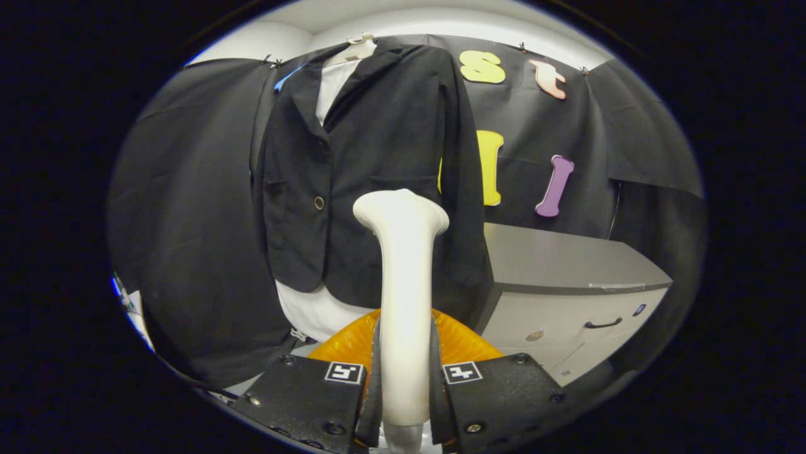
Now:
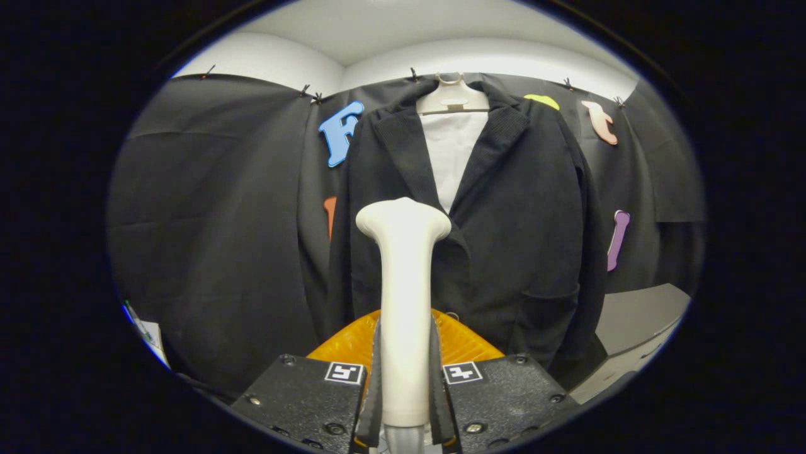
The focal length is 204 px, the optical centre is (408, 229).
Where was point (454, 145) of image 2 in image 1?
[338, 82]
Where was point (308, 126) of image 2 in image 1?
[265, 87]
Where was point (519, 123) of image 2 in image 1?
[387, 60]
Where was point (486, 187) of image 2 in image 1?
[348, 106]
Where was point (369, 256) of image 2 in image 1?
[273, 166]
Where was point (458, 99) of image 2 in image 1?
[356, 52]
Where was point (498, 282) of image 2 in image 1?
[347, 171]
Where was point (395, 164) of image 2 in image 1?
[293, 102]
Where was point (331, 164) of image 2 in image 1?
hidden
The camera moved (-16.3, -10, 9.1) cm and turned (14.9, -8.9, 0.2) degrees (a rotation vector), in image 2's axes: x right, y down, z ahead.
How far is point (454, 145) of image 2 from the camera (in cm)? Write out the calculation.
Same point in image 1: (338, 82)
Lens distortion: too large to triangulate
Estimated depth ≈ 27.6 cm
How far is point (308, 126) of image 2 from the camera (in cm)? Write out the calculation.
Same point in image 1: (265, 87)
Lens distortion: too large to triangulate
Estimated depth ≈ 84.5 cm
